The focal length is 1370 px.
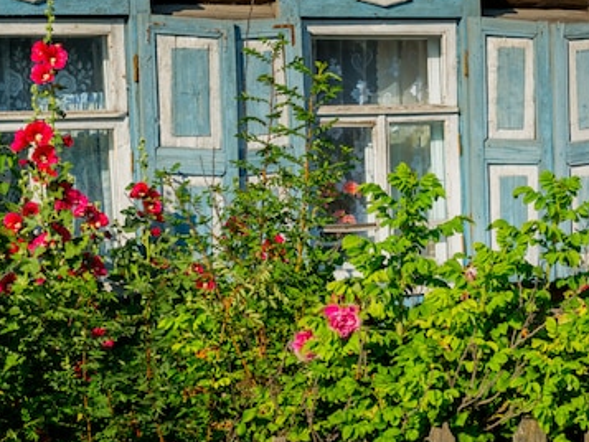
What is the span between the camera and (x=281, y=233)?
4899mm

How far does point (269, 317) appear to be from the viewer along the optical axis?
4.39 meters

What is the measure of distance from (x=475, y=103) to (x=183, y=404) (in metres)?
3.03

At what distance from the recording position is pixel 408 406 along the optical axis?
12.7ft

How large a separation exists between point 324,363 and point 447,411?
389mm

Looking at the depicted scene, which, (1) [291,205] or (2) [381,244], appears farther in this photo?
(1) [291,205]

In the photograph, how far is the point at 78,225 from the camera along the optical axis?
618 cm

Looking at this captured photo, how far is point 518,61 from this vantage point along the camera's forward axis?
22.3 ft

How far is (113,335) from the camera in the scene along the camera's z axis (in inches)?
173

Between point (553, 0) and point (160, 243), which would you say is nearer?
point (160, 243)

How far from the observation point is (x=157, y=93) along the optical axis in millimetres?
6249

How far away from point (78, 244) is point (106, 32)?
140cm

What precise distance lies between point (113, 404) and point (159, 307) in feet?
1.80

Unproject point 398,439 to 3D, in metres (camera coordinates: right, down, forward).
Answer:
(0.30, 0.62, 3.92)

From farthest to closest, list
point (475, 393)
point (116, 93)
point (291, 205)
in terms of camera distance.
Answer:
1. point (116, 93)
2. point (291, 205)
3. point (475, 393)

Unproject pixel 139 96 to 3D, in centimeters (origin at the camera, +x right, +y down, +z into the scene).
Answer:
(-70, -56, 622)

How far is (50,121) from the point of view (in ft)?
18.0

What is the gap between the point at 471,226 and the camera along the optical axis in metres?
6.68

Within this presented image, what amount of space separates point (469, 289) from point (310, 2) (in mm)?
2768

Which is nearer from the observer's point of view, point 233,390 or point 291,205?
point 233,390

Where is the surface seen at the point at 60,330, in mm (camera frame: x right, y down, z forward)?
(-713, 334, 4213)

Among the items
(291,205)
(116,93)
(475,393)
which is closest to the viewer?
(475,393)

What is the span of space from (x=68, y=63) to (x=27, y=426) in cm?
296
